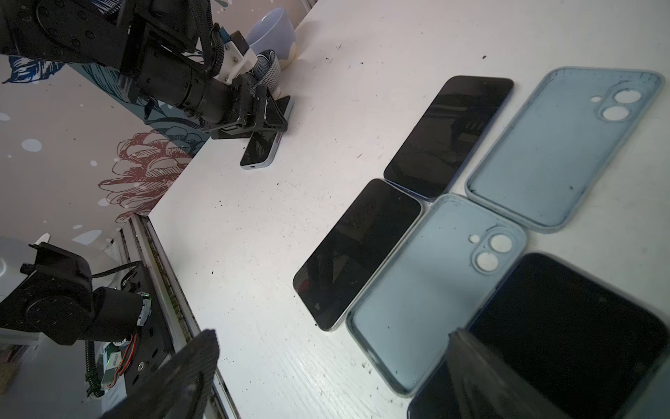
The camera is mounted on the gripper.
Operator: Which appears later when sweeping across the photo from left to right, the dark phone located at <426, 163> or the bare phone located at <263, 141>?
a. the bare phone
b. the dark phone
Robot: b
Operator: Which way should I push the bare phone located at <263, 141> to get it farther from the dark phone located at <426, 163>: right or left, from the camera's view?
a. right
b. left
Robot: b
